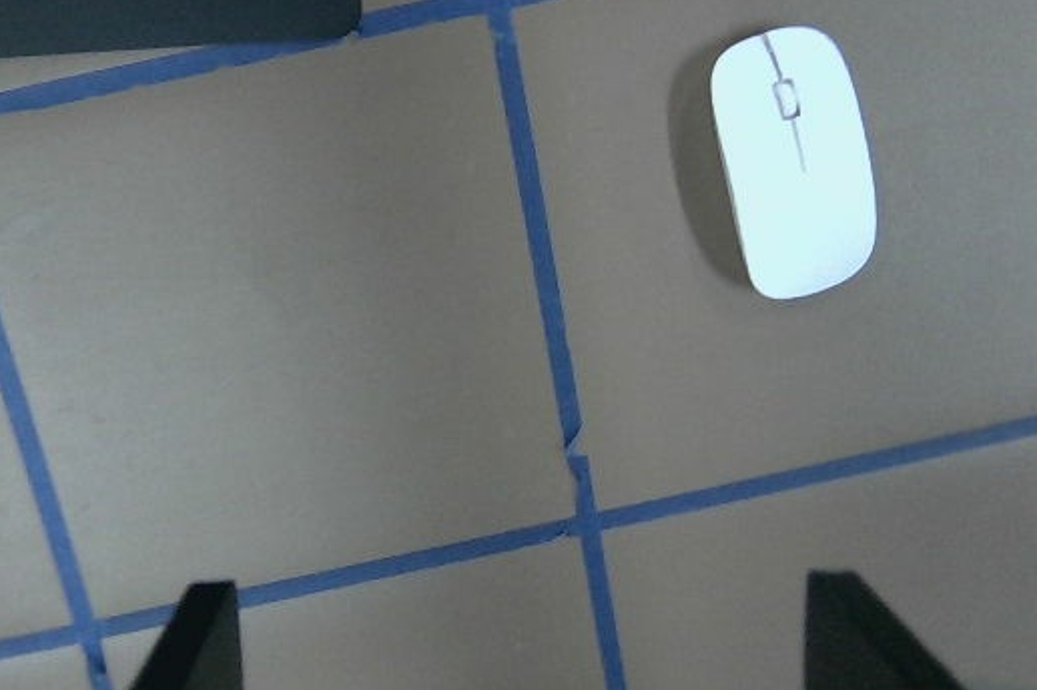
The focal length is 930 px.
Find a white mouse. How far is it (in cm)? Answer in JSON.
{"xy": [789, 119], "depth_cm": 37.4}
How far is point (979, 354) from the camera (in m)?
0.426
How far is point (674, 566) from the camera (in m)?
0.442
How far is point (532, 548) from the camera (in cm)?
43.7
